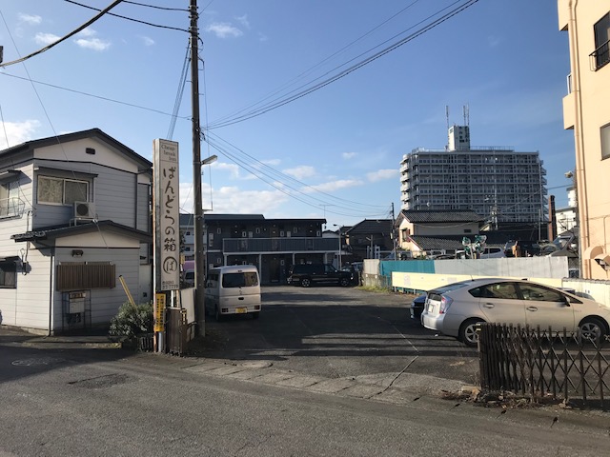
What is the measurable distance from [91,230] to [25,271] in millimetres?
2569

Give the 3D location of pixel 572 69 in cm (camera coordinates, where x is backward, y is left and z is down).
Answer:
(-1373, -835, -499)

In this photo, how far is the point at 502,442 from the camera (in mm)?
4598

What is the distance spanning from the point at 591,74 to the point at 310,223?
36.1 metres

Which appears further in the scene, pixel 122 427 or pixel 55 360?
pixel 55 360

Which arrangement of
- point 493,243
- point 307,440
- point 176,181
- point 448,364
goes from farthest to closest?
point 493,243 → point 176,181 → point 448,364 → point 307,440

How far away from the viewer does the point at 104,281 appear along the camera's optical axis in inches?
582

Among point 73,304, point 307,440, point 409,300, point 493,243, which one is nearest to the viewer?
point 307,440

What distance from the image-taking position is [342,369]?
26.9 ft

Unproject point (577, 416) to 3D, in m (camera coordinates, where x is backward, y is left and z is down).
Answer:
(-5.40, -3.34, 2.31)

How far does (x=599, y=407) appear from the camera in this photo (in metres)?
5.61

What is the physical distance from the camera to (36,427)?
16.8 feet

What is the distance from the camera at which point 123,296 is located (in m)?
15.4

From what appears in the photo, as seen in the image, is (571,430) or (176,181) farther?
(176,181)

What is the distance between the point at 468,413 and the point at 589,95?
11680 millimetres

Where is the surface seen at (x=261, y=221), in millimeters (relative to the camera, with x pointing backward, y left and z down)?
(-47125, 4647, -766)

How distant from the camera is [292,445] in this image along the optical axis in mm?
4551

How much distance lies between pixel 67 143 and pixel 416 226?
44245 millimetres

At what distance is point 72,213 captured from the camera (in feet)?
49.9

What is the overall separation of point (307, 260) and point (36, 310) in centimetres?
3393

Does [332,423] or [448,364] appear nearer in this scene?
[332,423]

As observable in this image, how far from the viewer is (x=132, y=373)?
26.6ft

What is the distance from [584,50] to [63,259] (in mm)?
17223
